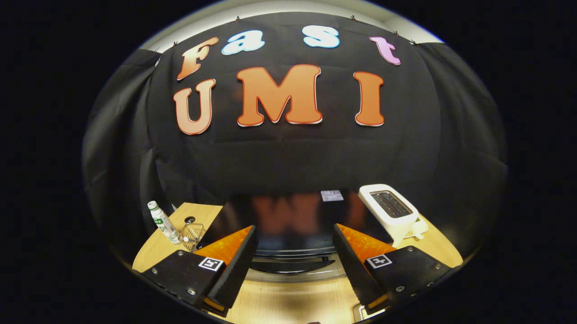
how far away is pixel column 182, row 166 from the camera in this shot ~676 mm
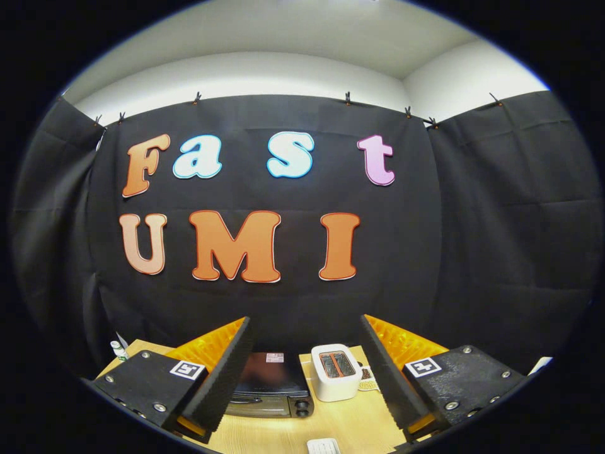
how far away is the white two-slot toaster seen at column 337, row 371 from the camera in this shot ~430 mm
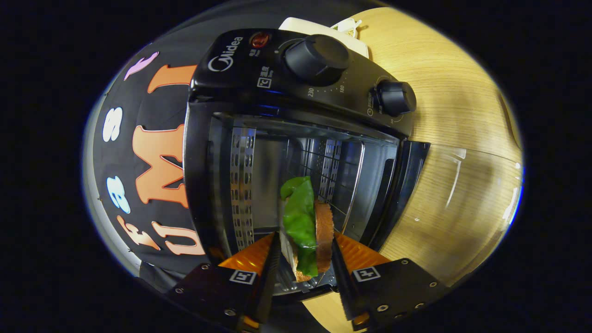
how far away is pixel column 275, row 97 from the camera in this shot ~61 mm
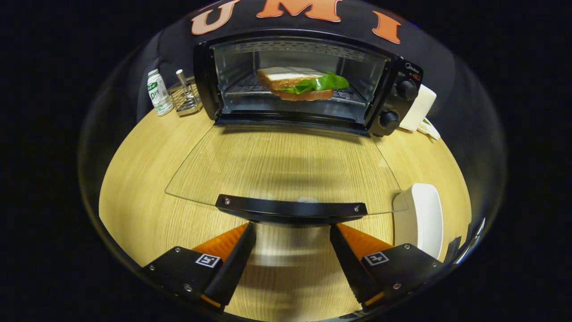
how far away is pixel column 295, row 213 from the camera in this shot ~103 mm
